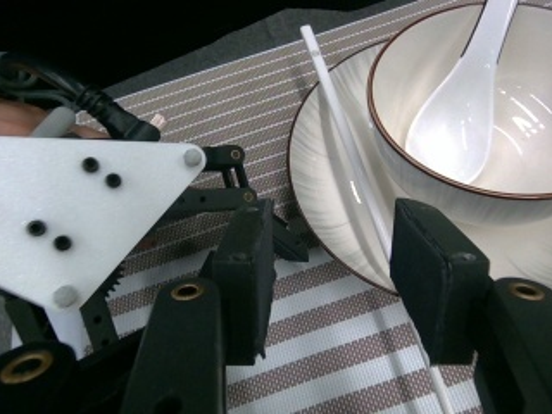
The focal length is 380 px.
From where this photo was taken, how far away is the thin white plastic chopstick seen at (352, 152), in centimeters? Somewhere near 19.8 cm.
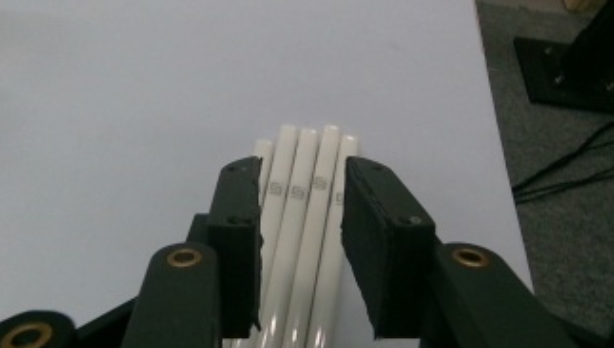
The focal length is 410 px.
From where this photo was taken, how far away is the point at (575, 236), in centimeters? Somewhere near 97.3 cm.
